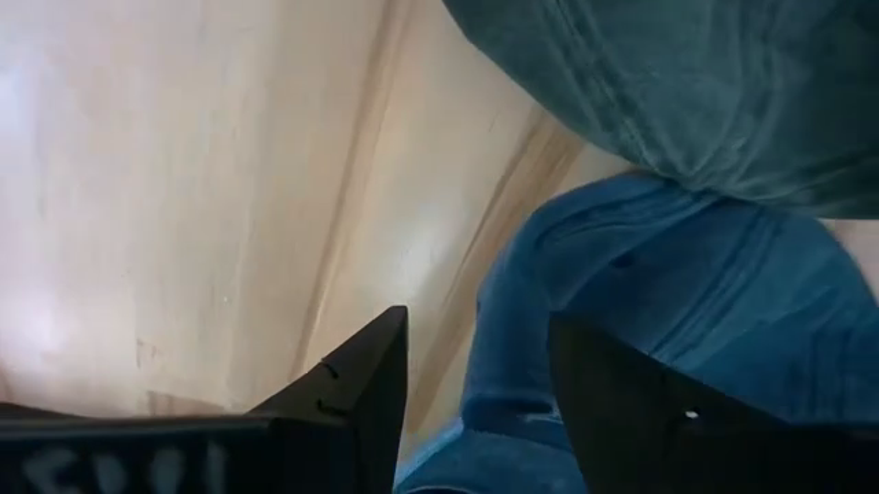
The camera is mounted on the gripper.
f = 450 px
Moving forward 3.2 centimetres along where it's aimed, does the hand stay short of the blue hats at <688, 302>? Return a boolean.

True

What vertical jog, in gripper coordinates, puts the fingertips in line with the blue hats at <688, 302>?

Down by 2.4 centimetres

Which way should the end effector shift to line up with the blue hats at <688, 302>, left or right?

Right

